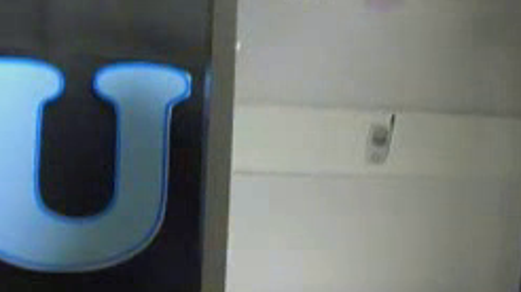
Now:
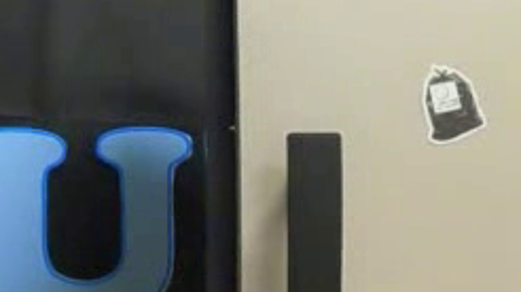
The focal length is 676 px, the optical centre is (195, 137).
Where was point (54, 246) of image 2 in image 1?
[45, 181]
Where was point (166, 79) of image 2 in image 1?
[168, 18]
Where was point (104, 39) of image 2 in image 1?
out of view
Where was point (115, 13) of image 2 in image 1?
out of view
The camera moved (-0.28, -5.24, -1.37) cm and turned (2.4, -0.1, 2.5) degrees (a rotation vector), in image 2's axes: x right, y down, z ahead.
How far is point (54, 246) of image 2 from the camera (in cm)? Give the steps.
In image 1: (45, 181)
Lens distortion: too large to triangulate
Depth ≈ 83.3 cm
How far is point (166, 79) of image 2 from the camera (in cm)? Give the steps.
In image 1: (168, 18)
Lens distortion: too large to triangulate
Depth ≈ 86.6 cm
